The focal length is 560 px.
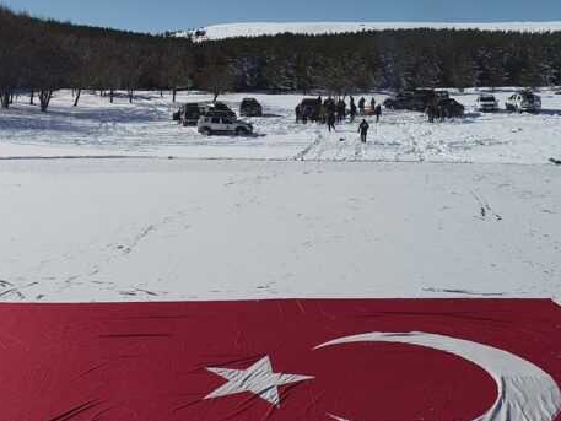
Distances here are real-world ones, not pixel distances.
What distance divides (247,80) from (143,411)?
7244cm

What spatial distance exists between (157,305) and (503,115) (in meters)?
34.3

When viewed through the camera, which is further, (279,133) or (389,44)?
(389,44)

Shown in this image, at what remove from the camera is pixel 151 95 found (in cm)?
6304

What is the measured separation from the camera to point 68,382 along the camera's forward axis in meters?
4.94

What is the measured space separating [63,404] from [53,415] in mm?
171

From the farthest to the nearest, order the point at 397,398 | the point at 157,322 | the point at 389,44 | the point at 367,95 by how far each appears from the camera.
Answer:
the point at 389,44
the point at 367,95
the point at 157,322
the point at 397,398

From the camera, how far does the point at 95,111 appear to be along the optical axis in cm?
4628

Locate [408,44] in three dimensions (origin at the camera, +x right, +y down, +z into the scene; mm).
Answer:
(17321, -22785, 80159)

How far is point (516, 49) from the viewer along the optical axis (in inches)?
2923

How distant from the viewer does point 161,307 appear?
677cm

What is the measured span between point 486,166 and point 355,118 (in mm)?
17950

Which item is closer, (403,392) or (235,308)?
(403,392)

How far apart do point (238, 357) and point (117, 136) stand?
24917mm

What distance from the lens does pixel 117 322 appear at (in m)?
6.28

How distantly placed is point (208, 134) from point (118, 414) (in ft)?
83.4

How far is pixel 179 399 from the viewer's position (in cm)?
480

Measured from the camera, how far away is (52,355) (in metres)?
5.45

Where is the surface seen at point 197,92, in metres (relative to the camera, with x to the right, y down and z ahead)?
(-10.01, -14.10, 66.80)

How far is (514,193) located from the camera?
51.2ft

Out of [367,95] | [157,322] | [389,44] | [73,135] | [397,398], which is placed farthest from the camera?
[389,44]

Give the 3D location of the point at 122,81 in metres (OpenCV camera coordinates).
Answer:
(-16.30, -13.30, 56.71)

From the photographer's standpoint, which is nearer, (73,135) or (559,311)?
(559,311)
